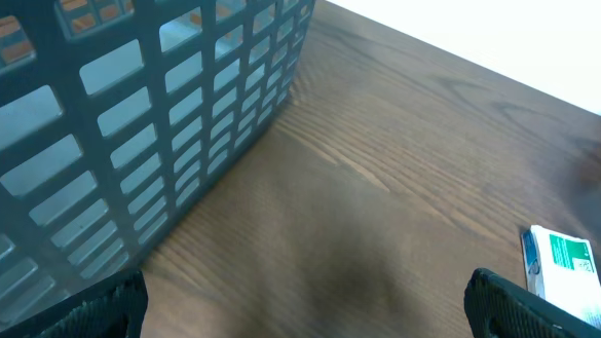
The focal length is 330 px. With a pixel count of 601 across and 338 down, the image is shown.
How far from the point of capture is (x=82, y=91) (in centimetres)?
11.5

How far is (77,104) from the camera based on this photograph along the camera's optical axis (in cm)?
11.5

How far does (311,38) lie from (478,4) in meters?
0.26

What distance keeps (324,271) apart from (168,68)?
202 millimetres

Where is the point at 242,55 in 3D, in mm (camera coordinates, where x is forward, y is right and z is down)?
(207, -36, -70)

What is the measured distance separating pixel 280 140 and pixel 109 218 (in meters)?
0.22

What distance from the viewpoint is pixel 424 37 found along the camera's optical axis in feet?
1.85

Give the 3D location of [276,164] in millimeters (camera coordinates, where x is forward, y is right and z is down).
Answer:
(344, -24, -4)

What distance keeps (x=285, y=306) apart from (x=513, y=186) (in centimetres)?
29.7

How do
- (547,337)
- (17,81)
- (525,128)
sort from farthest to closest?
(525,128), (17,81), (547,337)

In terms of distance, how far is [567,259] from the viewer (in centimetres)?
29.5

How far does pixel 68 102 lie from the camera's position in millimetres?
112

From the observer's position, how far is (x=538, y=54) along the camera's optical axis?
49.6cm

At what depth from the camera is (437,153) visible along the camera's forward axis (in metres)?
0.39

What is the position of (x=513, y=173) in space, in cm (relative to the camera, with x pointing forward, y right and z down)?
(39.2, 25.3, 0.5)

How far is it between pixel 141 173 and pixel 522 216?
0.37m

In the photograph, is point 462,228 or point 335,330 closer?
point 335,330

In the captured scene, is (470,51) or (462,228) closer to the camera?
(462,228)

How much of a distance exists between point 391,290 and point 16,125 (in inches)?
14.35

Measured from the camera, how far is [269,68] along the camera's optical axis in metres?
0.26

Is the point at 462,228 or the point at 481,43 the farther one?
the point at 481,43

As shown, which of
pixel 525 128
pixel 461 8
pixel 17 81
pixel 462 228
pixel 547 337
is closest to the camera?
pixel 547 337

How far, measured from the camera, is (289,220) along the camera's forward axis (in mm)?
307
